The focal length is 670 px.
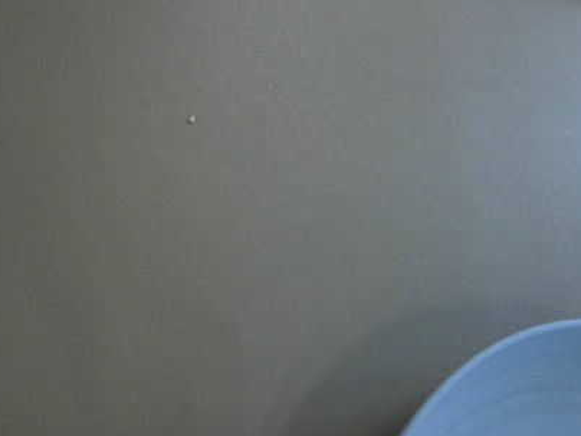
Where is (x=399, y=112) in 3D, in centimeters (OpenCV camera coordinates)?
(4.4, -4.3, 27.8)

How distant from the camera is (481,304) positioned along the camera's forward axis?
26.1 centimetres

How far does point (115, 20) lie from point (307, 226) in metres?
0.101

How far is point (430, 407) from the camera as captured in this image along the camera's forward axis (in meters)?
0.210

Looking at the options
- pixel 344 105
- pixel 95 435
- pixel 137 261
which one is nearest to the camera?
pixel 95 435

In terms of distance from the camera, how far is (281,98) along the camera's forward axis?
25.6 cm

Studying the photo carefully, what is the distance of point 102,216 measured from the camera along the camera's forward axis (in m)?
0.212

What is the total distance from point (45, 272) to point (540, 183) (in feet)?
0.685

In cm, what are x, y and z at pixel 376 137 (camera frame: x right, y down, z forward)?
(3.4, -3.2, 26.8)

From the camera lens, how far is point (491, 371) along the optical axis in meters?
0.229

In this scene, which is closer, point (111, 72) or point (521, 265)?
point (111, 72)

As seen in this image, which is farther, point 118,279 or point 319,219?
point 319,219

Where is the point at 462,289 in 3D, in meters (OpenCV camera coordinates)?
(0.066, 0.028, 0.260)

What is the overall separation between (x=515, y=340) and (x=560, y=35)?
0.177m

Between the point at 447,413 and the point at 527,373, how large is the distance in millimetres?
39

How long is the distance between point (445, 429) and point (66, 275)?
0.430 ft

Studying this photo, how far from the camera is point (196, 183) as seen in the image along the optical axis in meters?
0.229

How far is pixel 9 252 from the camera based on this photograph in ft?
0.644

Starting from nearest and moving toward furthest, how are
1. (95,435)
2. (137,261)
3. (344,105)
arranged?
(95,435) < (137,261) < (344,105)

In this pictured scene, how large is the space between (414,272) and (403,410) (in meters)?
0.051

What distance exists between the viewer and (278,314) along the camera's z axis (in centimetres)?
22.5

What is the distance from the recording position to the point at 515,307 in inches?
10.51
